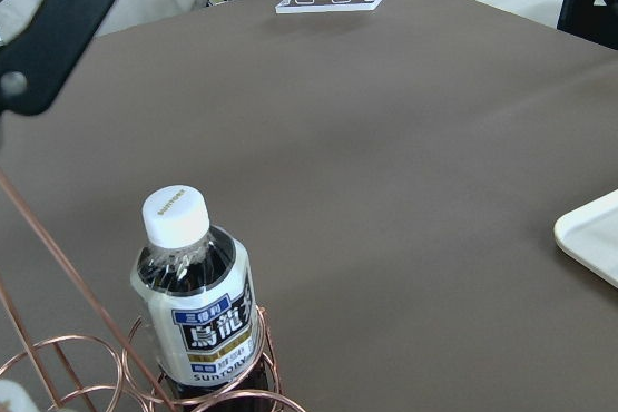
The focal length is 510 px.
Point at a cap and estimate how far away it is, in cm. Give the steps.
Location: (176, 218)
Opposite edges: (145, 225), (205, 208)
Apparent size = √((205 - 145)² + (225 - 208)²) = 62 px
True size ≈ 2.9 cm
Depth = focal length · true size / apparent size = 510 · 2.9 / 62 = 23.9 cm
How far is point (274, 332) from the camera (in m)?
0.442
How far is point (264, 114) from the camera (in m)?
0.776
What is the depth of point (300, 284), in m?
0.482
